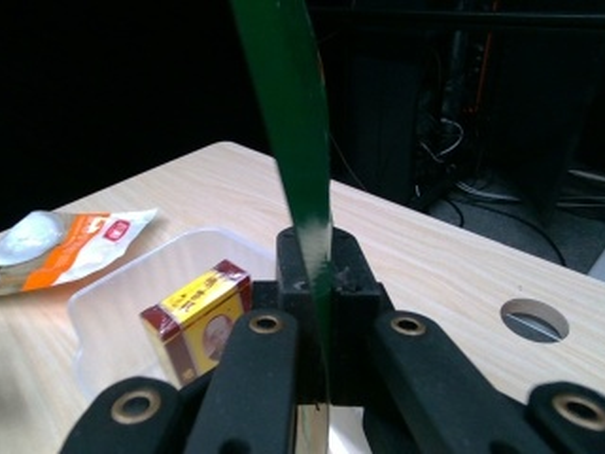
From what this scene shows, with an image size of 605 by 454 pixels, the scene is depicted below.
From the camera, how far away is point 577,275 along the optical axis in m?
0.40

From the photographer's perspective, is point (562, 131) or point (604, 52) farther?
point (562, 131)

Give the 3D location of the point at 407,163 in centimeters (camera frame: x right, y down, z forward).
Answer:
(37.2, -22.7, 150.3)

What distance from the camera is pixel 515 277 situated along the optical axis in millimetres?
399

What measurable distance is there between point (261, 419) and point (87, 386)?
28.3 centimetres

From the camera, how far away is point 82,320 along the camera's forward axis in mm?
280

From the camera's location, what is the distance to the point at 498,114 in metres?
1.64

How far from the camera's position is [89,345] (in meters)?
0.29

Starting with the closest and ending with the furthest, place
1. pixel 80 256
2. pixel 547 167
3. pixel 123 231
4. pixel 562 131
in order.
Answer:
1. pixel 80 256
2. pixel 123 231
3. pixel 562 131
4. pixel 547 167

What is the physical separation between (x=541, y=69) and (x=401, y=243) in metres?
1.18

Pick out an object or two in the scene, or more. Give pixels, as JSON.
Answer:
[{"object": "packet", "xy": [293, 122]}]

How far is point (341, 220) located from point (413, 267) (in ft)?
0.37

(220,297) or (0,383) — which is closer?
(220,297)

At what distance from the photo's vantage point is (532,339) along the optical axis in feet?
1.16

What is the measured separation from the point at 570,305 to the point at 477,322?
8.3cm

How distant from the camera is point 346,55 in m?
1.43

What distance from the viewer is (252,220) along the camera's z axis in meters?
0.51

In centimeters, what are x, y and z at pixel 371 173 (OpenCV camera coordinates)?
(26.3, -20.8, 161.4)
